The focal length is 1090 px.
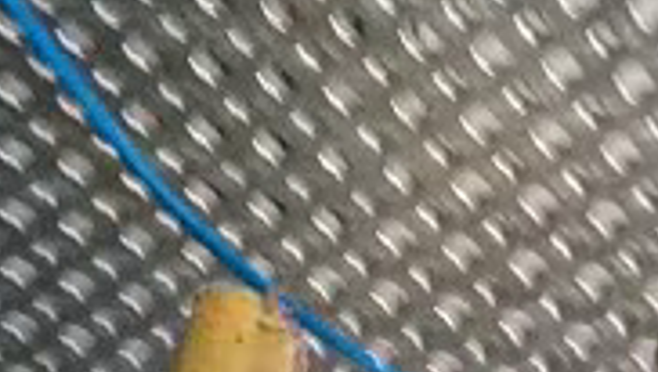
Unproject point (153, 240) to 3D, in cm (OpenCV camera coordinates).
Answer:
(-5.4, 1.7, 34.8)

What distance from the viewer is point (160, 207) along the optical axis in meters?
0.34

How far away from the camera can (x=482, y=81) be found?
11.73 inches

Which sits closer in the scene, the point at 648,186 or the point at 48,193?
the point at 648,186

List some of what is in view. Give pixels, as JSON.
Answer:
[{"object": "cable", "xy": [66, 70]}]

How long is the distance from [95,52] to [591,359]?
172mm

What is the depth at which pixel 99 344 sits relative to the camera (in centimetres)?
36.9

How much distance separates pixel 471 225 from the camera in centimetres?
31.5

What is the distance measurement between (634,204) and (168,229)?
0.14m

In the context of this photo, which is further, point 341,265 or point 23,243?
point 23,243

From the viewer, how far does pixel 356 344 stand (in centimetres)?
34.1

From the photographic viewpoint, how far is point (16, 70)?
0.34m

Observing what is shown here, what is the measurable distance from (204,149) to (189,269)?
0.134 ft

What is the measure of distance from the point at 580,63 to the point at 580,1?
0.055 feet

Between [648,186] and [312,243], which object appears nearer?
[648,186]

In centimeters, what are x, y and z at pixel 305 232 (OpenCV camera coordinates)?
(-0.7, 1.4, 33.2)

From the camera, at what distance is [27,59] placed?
0.34 meters

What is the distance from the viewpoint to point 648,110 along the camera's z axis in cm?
28.7
